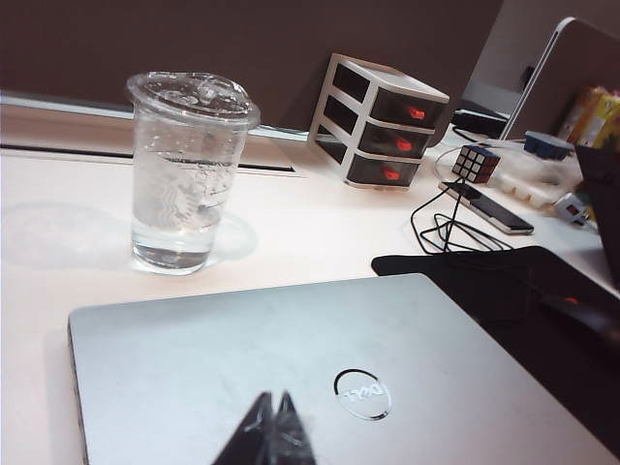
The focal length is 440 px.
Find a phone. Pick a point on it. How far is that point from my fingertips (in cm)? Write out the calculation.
Where the fingertips would meet: pixel (275, 410), depth ~ 9.5 cm
Phone: pixel (502, 218), depth ~ 71.8 cm
Ahead = object depth - fingertip depth = 71.8 - 9.5 = 62.3 cm
Right of the fingertips ~ 30.9 cm
Down from the fingertips ~ -6.3 cm
Total distance = sqrt(ahead**2 + right**2 + down**2) = sqrt(62.3**2 + 30.9**2 + (-6.3)**2) = 69.8 cm
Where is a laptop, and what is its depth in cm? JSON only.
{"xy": [172, 370], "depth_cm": 26.1}
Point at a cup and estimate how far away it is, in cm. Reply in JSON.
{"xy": [195, 118], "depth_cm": 29.5}
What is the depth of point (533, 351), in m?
0.420
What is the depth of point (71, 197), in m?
0.424
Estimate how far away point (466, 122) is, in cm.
136.9
